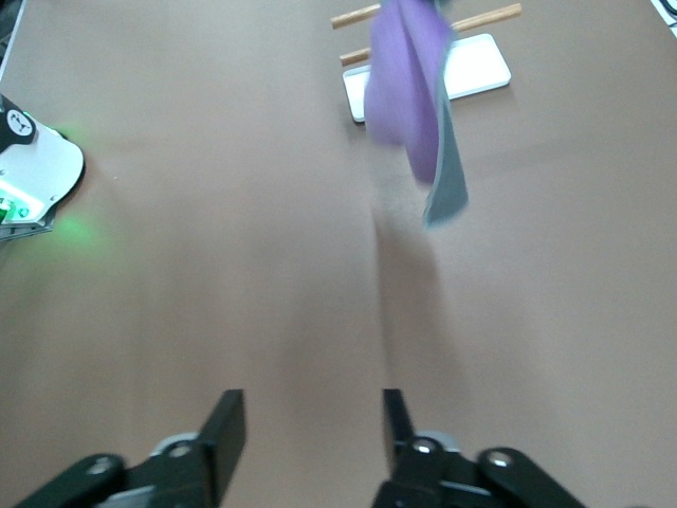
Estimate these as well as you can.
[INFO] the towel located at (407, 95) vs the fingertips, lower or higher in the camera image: Higher
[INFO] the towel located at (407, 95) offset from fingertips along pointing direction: 16.5 cm
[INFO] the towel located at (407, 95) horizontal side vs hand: Right
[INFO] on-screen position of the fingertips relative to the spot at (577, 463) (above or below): Above
